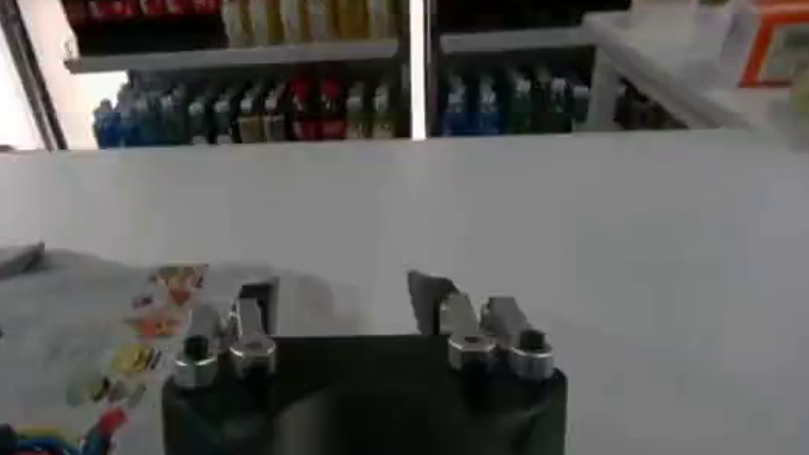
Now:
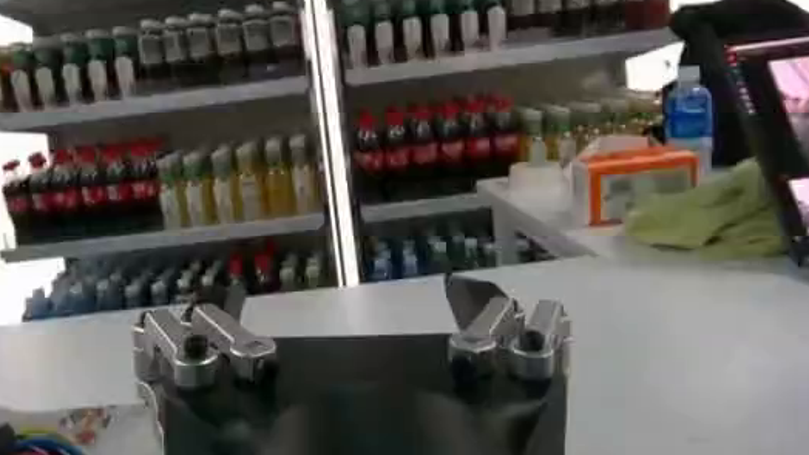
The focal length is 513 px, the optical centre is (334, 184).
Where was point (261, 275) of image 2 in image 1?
[327, 102]
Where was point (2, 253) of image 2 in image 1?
[66, 63]
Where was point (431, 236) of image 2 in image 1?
[514, 72]
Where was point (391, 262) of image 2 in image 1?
[466, 100]
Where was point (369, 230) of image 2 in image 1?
[446, 62]
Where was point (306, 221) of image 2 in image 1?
[378, 47]
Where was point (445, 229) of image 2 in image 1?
[531, 64]
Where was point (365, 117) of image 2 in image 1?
out of view
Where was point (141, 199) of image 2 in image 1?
[202, 13]
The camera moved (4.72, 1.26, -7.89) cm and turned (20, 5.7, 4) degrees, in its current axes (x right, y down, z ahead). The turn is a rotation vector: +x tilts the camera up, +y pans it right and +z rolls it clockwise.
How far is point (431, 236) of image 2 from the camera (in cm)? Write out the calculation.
Match in image 1: (514, 72)
Lens distortion: small
With the camera's turn undone = (514, 72) rotated by (-20, -5.7, -4) degrees = (454, 244)
Parallax in x = 454 - 431 = 23 px
Pixels from centre = 454 - 334 = 120 px
Depth = (focal length × move right - pixels from centre × move ahead) / parallax = (513 × 4.72 - 120 × (-7.89)) / 23 = (2421.36 - (-946.8)) / 23 = 3368.16 / 23 = 146.4 cm
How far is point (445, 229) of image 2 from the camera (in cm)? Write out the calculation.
Match in image 1: (531, 64)
Lens distortion: small
With the camera's turn undone = (531, 64) rotated by (-20, -5.7, -4) degrees = (468, 235)
Parallax in x = 468 - 445 = 23 px
Pixels from centre = 468 - 334 = 134 px
Depth = (focal length × move right - pixels from centre × move ahead) / parallax = (513 × 4.72 - 134 × (-7.89)) / 23 = (2421.36 - (-1057.26)) / 23 = 3478.62 / 23 = 151.2 cm
